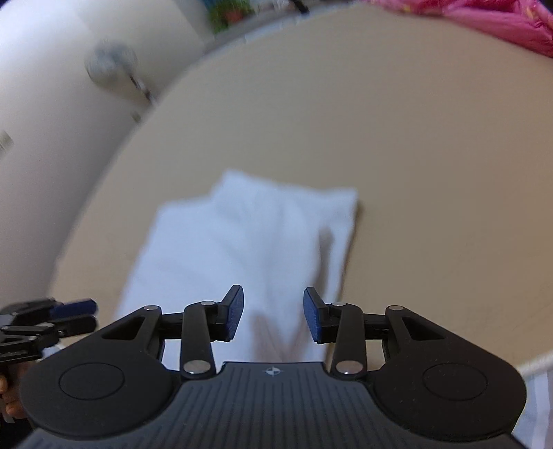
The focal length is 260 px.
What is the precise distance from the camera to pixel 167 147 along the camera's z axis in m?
0.59

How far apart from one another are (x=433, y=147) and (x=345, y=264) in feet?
0.58

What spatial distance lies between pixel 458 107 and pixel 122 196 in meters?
0.71

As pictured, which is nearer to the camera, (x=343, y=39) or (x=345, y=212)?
(x=345, y=212)

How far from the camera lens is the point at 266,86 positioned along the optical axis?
1.768 feet

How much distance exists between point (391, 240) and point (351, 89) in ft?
1.02

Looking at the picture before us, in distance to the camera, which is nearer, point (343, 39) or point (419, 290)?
point (419, 290)

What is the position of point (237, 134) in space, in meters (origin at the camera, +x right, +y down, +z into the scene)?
(-0.073, -0.183, 0.457)

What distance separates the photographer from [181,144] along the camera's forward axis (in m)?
0.56

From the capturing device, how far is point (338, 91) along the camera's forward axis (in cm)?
40.2

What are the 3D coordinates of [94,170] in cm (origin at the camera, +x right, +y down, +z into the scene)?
(-132.6, -45.4, 150.7)

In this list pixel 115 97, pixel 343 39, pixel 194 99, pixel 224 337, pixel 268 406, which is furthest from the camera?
pixel 115 97

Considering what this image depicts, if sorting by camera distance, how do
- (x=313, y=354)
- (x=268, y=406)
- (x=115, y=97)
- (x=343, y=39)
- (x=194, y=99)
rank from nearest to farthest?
(x=268, y=406), (x=313, y=354), (x=343, y=39), (x=194, y=99), (x=115, y=97)

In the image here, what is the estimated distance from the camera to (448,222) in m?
0.20

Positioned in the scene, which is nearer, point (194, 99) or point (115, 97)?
point (194, 99)

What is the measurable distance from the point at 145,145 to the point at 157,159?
0.655 feet

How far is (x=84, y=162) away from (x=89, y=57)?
0.83 m

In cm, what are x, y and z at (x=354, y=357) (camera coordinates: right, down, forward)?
(2.1, 3.4, 6.3)

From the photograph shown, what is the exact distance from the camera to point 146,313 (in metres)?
0.09

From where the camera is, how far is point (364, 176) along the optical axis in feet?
0.89

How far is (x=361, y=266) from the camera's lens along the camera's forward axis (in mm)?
216

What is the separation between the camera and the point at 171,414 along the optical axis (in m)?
0.04
